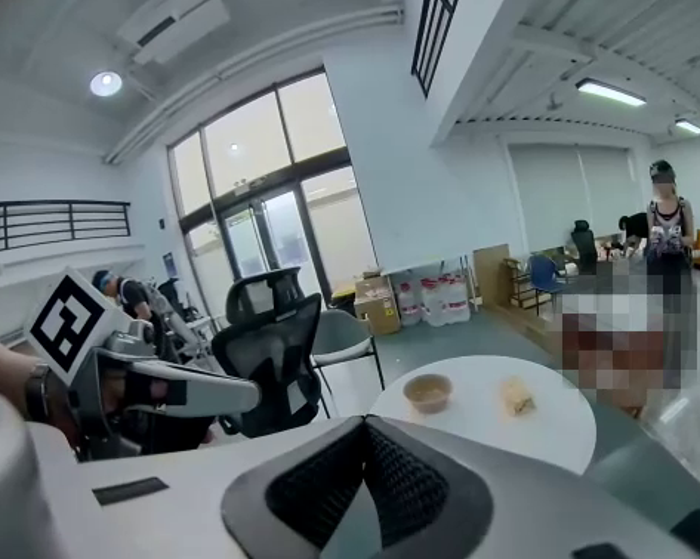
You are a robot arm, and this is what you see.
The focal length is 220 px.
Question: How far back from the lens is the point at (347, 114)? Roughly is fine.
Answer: 3.0 metres.

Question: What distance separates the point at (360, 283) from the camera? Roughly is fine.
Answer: Maybe 3.0 metres.

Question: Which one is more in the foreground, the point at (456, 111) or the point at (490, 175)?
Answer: Pretty sure it's the point at (456, 111).

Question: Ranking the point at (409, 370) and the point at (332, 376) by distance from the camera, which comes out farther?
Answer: It's the point at (332, 376).

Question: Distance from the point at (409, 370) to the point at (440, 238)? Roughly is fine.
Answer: My estimate is 2.1 metres.

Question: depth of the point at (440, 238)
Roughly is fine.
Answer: Roughly 3.1 metres.

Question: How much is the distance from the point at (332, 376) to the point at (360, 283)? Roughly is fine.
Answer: Roughly 1.4 metres in a straight line.

